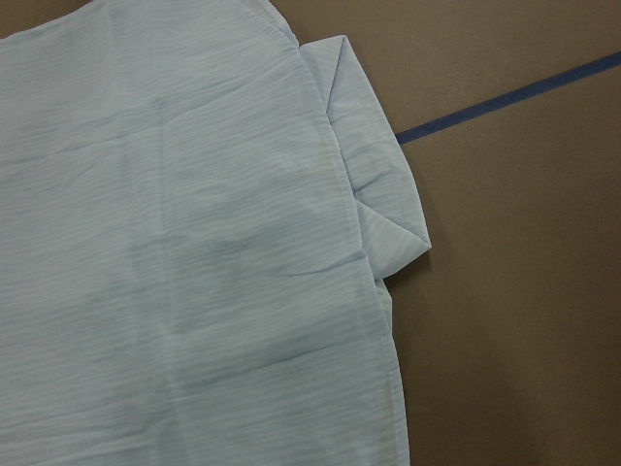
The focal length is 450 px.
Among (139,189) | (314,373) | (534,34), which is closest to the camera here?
(314,373)

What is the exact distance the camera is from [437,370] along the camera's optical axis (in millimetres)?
276

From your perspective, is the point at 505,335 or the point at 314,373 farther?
the point at 314,373

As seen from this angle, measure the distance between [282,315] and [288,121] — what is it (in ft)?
0.514

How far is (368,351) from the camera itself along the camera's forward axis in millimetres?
288

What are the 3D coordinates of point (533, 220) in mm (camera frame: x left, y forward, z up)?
(-143, 290, 7)

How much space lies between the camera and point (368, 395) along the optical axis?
280 mm

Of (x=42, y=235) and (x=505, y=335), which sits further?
(x=42, y=235)

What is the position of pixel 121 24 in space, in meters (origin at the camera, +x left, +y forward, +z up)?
(0.195, 0.459, 0.212)

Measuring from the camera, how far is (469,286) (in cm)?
28.7

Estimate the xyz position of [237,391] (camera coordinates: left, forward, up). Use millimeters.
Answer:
(50, 302, -108)

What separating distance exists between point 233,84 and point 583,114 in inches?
10.84

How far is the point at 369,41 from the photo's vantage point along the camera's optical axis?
374mm

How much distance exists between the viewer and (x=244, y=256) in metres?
0.333

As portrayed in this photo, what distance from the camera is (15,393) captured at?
34.3 centimetres

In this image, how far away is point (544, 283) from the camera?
0.276 metres

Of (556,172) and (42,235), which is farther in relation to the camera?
(42,235)

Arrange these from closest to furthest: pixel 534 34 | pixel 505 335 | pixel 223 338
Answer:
pixel 505 335, pixel 223 338, pixel 534 34

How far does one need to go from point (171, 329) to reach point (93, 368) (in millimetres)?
67

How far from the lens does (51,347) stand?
1.146 ft

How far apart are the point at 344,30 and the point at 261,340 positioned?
0.874 feet

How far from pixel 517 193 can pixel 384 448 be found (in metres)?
0.183

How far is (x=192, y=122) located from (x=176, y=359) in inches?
7.88
